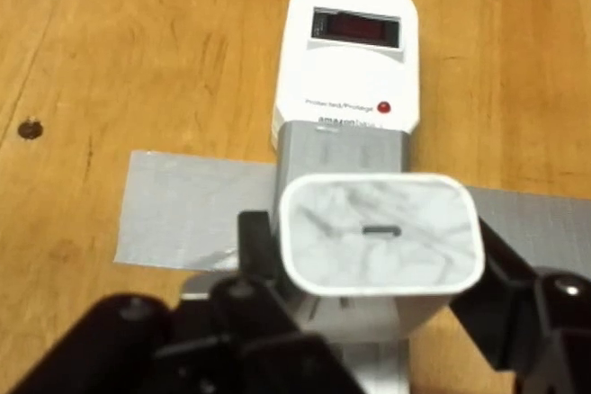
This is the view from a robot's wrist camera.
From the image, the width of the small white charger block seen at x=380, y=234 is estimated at 4cm.
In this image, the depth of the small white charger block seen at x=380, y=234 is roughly 14cm.
